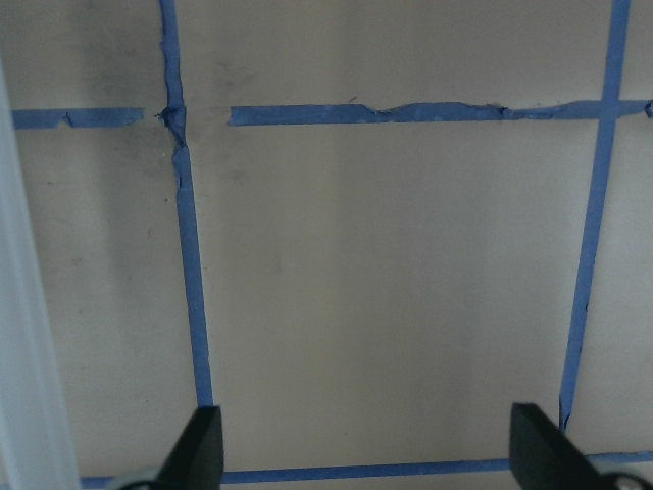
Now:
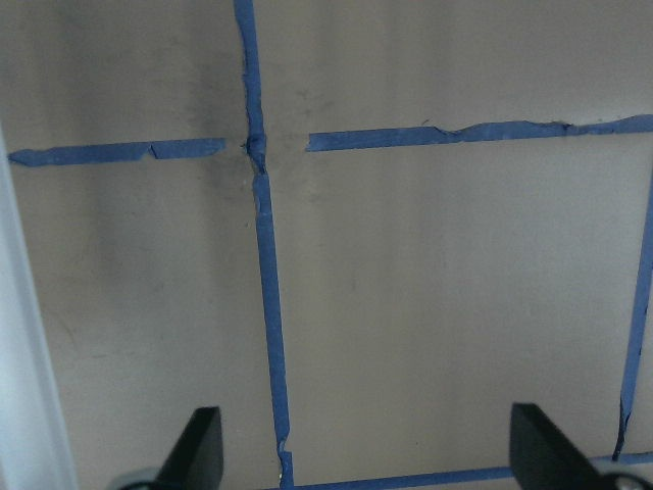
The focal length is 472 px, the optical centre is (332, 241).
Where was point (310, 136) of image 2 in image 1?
[232, 109]
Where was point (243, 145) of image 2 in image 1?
[161, 116]
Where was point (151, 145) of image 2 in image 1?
[66, 112]
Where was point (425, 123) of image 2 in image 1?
[353, 100]
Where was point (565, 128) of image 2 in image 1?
[501, 111]
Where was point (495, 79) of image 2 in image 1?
[426, 56]
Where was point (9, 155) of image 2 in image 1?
out of view
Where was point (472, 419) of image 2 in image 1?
[404, 412]
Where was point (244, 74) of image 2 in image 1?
[162, 41]
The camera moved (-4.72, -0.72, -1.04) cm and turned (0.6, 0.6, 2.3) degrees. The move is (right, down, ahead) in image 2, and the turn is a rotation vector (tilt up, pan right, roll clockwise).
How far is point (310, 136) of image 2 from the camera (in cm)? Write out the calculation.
Same point in image 1: (232, 109)
Lens distortion: small
Without the rotation = (232, 109) rotated by (-0.6, -0.6, -2.3) degrees = (222, 118)
Disparity in x = 222 − 310 = -88 px
Pixels from centre = 222 − 332 = -110 px
Depth = (focal length × move right − pixels from centre × move ahead) ÷ disparity = (472 × (-4.72) − (-110) × (-1.04)) ÷ (-88) = (-2227.84 − 114.4) ÷ (-88) = -2342.24 ÷ (-88) = 26.6 cm
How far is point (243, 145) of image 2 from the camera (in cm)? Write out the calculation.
Same point in image 1: (161, 116)
Lens distortion: small
Without the rotation = (161, 116) rotated by (-0.6, -0.6, -2.3) degrees = (151, 128)
Disparity in x = 151 − 243 = -92 px
Pixels from centre = 151 − 332 = -181 px
Depth = (focal length × move right − pixels from centre × move ahead) ÷ disparity = (472 × (-4.72) − (-181) × (-1.04)) ÷ (-92) = (-2227.84 − 188.24) ÷ (-92) = -2416.08 ÷ (-92) = 26.3 cm
